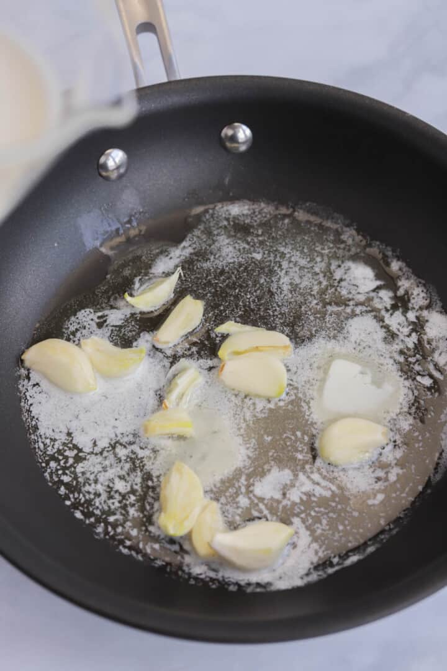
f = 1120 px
Along whichever side is longest, how long is the sliced garlic clove located at (253, 545), in metres? Tell me briefly.
Answer: About 0.030 metres, I think.
Looking at the sliced garlic clove located at (253, 545), how wide is it, in metres? Answer in a sentence.
Answer: It's about 0.018 metres across.
At what distance from the camera does the sliced garlic clove located at (253, 545) appear, in metres? Tell me briefly.
Answer: Maybe 0.441 metres.
